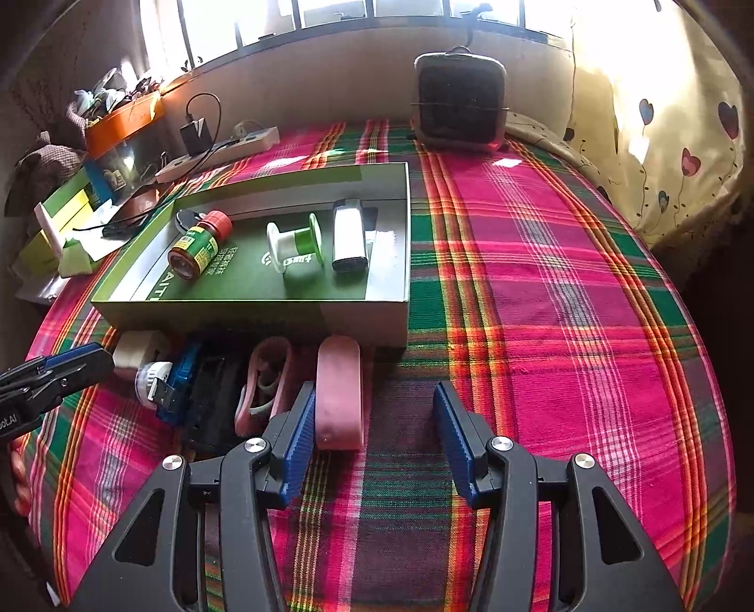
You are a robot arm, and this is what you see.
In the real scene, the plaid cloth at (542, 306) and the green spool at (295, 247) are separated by 15.0 cm, point to point.
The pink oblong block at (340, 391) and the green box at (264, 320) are 5.4 cm apart.
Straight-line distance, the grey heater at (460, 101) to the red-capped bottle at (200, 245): 31.4 cm.
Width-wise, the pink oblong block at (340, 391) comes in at 1.8 cm.
